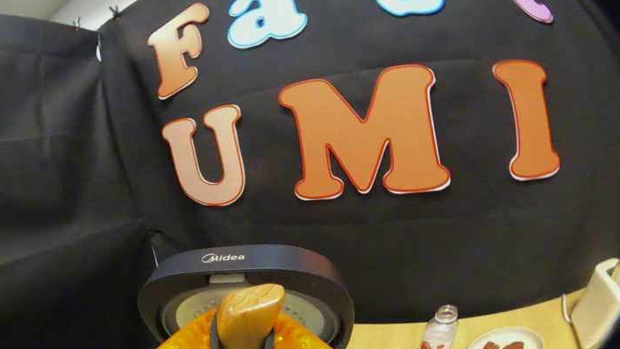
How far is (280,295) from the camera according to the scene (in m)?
0.110

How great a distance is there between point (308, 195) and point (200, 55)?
0.544m

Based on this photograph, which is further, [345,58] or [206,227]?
[206,227]

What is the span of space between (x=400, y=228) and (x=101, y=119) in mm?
1044

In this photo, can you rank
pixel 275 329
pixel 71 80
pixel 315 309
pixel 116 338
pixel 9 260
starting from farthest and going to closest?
pixel 71 80 > pixel 116 338 > pixel 9 260 > pixel 315 309 > pixel 275 329

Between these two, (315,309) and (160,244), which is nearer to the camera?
(315,309)

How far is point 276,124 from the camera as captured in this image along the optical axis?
2.180 feet

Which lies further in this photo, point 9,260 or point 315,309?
point 9,260

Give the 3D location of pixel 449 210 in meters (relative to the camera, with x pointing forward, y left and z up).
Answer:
(0.581, -0.321, -0.084)

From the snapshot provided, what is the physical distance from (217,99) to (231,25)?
25.3cm

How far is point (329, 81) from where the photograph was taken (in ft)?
2.014

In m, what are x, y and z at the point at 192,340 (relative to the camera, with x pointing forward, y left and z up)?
(0.090, 0.043, -0.078)

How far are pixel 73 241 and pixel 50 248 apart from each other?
8.5cm

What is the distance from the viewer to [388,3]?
55.4cm

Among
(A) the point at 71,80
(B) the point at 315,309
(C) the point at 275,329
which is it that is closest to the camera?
(C) the point at 275,329

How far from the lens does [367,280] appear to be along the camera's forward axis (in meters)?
0.647

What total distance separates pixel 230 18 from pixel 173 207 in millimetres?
714

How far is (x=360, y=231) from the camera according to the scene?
0.644 meters

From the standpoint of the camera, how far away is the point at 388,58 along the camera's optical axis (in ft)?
1.895

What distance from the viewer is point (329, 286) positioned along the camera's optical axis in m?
0.221

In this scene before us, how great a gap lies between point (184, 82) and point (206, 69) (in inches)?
3.58

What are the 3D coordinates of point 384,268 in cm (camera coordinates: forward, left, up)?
(63.2, -19.0, -24.8)

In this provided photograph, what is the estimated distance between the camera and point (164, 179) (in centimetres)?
85.5
